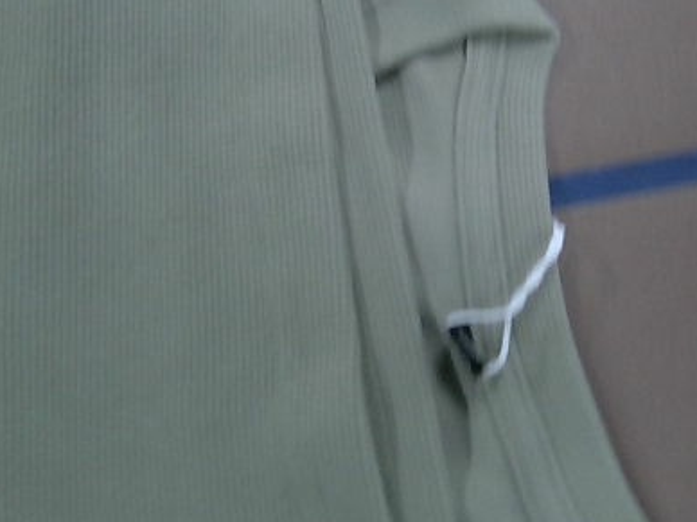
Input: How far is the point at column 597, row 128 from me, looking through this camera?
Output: 9.7 inches
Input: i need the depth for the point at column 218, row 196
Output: 9.3 inches
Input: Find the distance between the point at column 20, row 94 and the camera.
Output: 9.6 inches
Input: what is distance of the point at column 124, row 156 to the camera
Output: 9.4 inches
